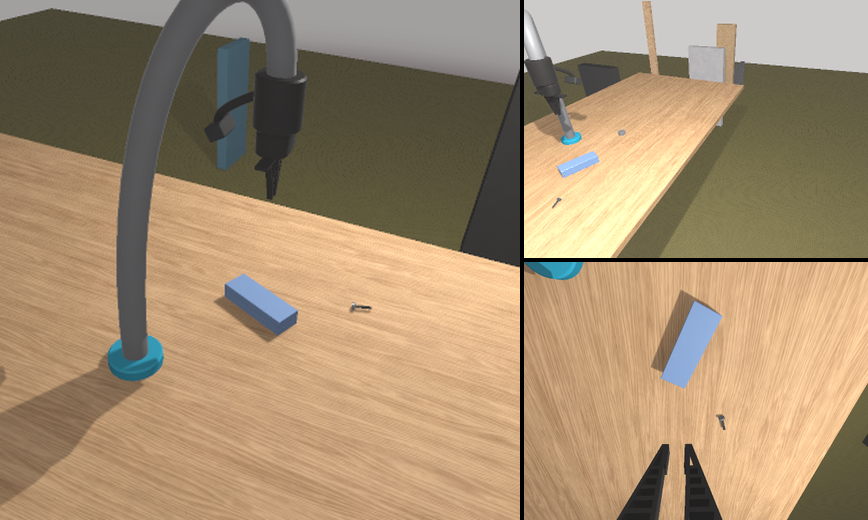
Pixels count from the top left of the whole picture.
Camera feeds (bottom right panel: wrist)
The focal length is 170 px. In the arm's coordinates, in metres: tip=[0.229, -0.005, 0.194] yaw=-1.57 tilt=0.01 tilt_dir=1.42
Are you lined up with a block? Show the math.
Block: at (690, 343)
Spot straight below the gripper: (687, 354)
Offset right in the picture ≈ 0.006 m
Offset up in the picture ≈ 0.018 m
Picture right, in the arm's axes = (cos(yaw), sin(yaw)) = (cos(-1.57), sin(-1.57)) = (0.001, -1.000)
Picture up, in the arm's axes = (-sin(yaw), cos(yaw)) = (1.000, 0.001)
Move = offset right · picture right + offset up · picture up = 0.006 · (0.001, -1.000) + 0.018 · (1.000, 0.001) = (0.018, -0.006) m
Goal = tip + move = (0.229, -0.005) + (0.018, -0.006) = (0.247, -0.011) m
Length of the move = √(0.018² + (-0.006)²) = 0.019 m
Lined up (within 0.02 m)? 0.019 < 0.02, so yes
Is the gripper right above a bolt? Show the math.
Bolt: at (721, 419)
Spot straight below the gripper: (687, 354)
Offset right in the picture ≈ 0.072 m
Offset up in the picture ≈ -0.156 m
Picture right, in the arm's axes = (cos(yaw), sin(yaw)) = (cos(-1.57), sin(-1.57)) = (0.001, -1.000)
Picture up, in the arm's axes = (-sin(yaw), cos(yaw)) = (1.000, 0.001)
Move = offset right · picture right + offset up · picture up = 0.072 · (0.001, -1.000) + (-0.156) · (1.000, 0.001) = (-0.156, -0.072) m
Goal = tip + move = (0.229, -0.005) + (-0.156, -0.072) = (0.073, -0.077) m
Length of the move = √((-0.156)² + (-0.072)²) = 0.172 m
Lined up (within 0.02 m)? 0.172 ≥ 0.02, so no
